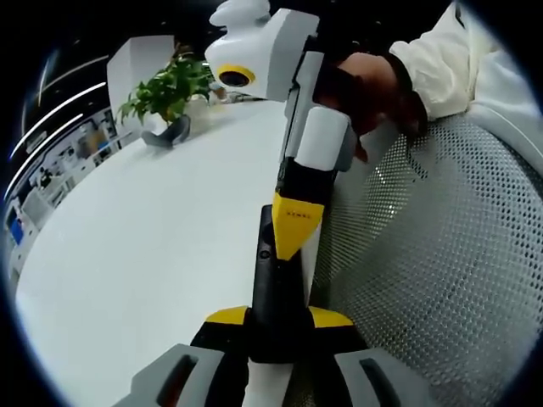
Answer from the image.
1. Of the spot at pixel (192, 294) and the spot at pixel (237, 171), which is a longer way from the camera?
spot at pixel (237, 171)
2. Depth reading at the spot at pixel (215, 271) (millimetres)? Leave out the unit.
149
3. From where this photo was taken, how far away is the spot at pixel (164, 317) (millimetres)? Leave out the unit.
112
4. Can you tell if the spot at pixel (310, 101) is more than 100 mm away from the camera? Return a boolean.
false
